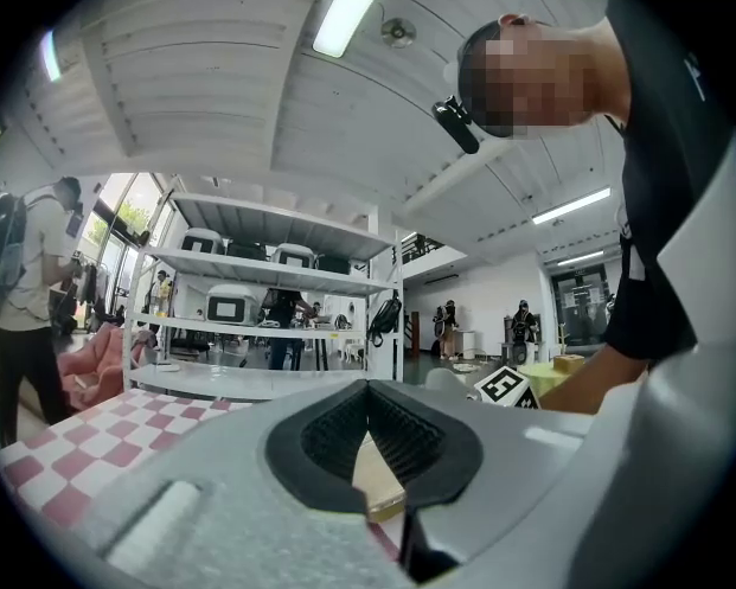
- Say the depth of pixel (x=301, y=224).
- Roughly 1.37 metres from the viewpoint.
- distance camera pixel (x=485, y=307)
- 4.46 metres or so.
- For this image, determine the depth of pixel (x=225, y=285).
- 1.00 metres, roughly.
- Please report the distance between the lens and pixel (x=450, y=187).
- Roughly 2.19 metres.
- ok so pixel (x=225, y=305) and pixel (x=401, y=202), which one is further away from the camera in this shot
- Pixel (x=401, y=202) is the farther one.
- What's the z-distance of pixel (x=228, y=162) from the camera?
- Maybe 1.46 metres.
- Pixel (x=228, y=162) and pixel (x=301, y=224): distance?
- approx 1.43 metres
